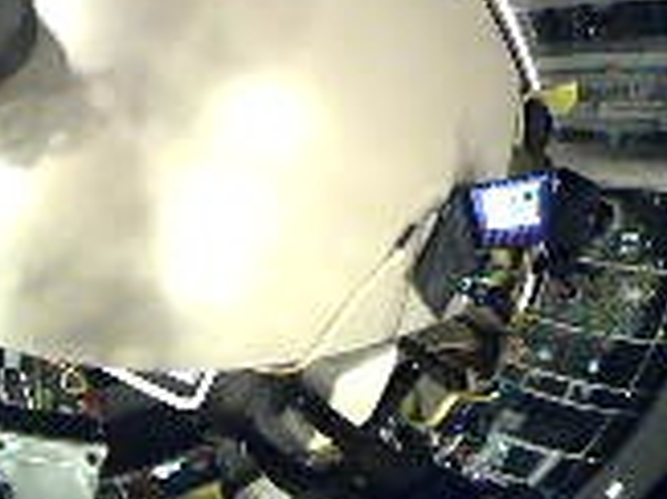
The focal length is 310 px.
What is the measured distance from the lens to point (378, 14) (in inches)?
15.55

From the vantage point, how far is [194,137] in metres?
0.274

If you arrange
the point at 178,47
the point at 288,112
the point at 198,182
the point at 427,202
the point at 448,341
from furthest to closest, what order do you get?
the point at 448,341 > the point at 427,202 > the point at 288,112 > the point at 198,182 > the point at 178,47

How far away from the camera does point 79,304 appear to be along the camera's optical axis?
0.268m

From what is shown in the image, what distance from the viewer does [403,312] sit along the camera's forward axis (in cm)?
78.8

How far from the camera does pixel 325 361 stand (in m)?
1.605

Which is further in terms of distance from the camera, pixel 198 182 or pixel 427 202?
pixel 427 202

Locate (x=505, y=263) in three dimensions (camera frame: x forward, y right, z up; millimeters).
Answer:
(3479, 1889, -312)

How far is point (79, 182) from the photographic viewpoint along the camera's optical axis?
8.51 inches

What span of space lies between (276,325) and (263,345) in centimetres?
3.8

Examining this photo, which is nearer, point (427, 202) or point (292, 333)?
point (292, 333)

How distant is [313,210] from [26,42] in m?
0.382

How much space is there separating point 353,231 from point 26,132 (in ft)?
1.516

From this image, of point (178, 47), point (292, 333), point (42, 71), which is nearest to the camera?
point (42, 71)

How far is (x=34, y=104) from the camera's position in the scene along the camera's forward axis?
0.516ft

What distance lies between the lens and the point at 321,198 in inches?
17.38

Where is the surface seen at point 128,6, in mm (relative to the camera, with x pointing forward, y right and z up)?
(167, -179, 199)

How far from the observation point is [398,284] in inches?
28.35

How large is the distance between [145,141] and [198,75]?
8.7 cm

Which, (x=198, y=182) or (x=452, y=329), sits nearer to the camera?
(x=198, y=182)

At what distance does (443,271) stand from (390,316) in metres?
0.210

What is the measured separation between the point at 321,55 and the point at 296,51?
0.043 meters

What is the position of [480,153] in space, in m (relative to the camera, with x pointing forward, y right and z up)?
(0.875, 0.444, 0.240)
